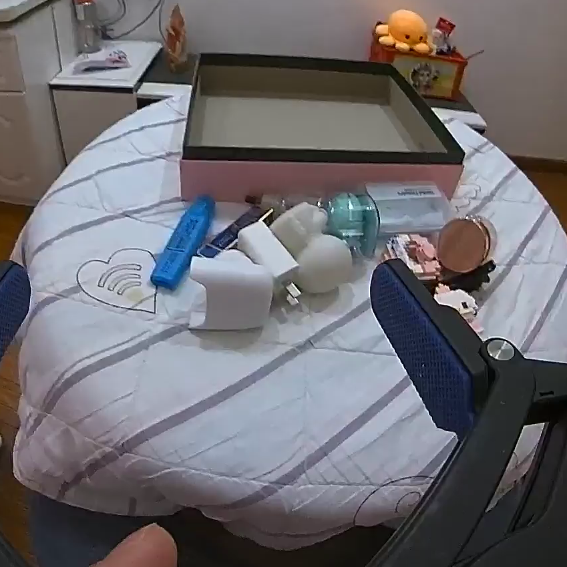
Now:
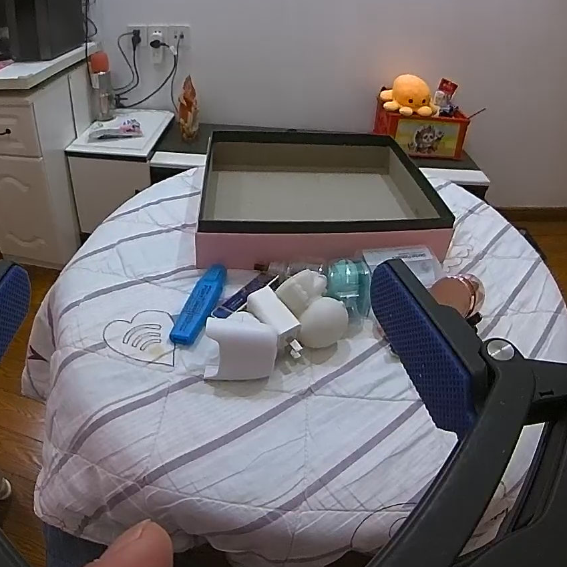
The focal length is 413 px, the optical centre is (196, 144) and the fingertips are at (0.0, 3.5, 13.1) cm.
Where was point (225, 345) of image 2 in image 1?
[213, 290]
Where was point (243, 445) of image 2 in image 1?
[233, 407]
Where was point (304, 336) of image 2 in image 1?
[302, 279]
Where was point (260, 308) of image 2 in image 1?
[252, 246]
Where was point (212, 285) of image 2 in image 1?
[198, 219]
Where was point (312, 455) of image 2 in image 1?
[312, 419]
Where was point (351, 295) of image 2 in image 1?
[354, 233]
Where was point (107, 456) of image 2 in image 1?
[83, 417]
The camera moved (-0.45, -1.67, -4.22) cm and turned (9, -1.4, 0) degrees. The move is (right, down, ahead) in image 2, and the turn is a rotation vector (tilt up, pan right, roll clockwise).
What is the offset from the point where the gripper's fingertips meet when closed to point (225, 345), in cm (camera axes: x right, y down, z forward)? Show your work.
Same point in image 1: (213, 290)
Lens distortion: too large to triangulate
Depth by eye: about 27.4 cm
Right of the camera: about 2.1 cm
Down from the camera: about 14.7 cm
Offset = (right, down, depth) - fingertips = (2.1, 14.7, 27.4) - (0.0, 3.5, 13.1) = (2.1, 11.2, 14.3) cm
Between the fingers? no
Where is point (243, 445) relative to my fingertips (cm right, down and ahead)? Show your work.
Same point in image 1: (233, 407)
Lens distortion: too large to triangulate
Depth by eye: about 22.7 cm
Right of the camera: about 3.3 cm
Down from the camera: about 20.8 cm
Offset = (right, down, depth) - fingertips = (3.3, 20.8, 22.7) - (0.0, 3.5, 13.1) = (3.3, 17.3, 9.6) cm
Between the fingers? no
